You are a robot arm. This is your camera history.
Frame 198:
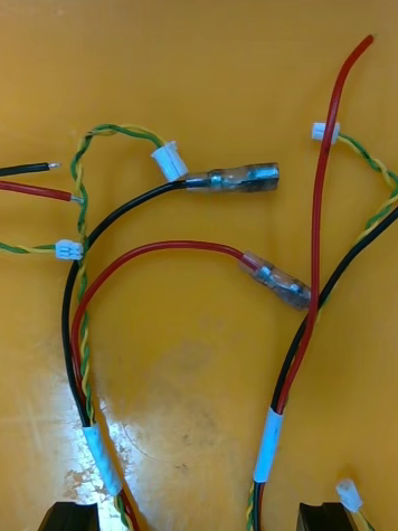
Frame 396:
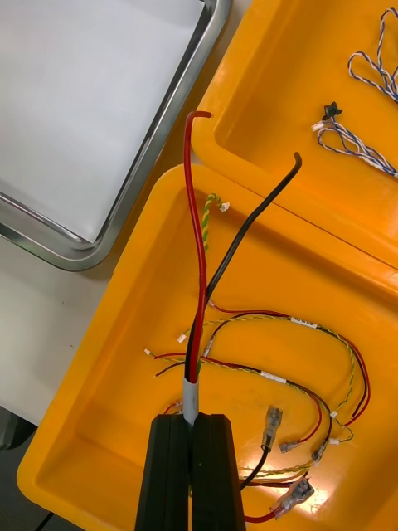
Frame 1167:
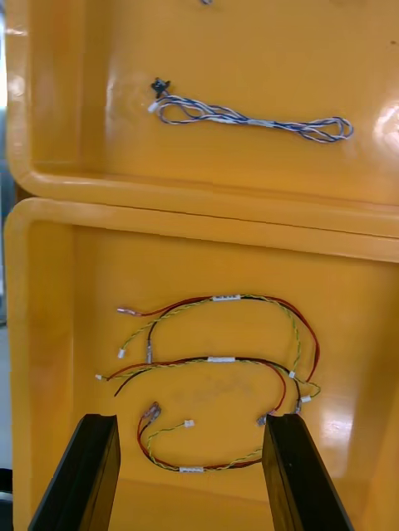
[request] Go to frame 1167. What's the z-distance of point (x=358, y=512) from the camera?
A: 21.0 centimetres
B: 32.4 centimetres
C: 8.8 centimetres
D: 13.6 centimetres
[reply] B
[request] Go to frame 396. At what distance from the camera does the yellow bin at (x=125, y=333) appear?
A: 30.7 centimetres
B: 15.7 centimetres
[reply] A
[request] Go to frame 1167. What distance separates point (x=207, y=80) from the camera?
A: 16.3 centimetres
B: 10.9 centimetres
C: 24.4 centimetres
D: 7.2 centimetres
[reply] C
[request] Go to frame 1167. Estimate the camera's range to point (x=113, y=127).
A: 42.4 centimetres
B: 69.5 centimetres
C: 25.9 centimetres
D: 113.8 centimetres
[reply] C
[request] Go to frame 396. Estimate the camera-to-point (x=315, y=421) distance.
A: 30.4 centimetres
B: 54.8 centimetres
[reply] A
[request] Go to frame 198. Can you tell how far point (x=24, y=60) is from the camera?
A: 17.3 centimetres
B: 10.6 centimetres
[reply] B
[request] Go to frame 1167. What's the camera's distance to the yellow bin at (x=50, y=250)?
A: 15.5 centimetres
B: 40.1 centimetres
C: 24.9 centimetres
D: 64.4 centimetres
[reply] C
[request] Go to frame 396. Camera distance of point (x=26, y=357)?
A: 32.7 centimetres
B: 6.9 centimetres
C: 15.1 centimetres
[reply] A
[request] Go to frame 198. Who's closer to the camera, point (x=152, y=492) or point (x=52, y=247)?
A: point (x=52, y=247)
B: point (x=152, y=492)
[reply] A
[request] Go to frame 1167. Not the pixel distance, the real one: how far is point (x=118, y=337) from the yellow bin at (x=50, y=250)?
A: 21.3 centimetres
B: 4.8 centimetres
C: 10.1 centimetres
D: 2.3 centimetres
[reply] C
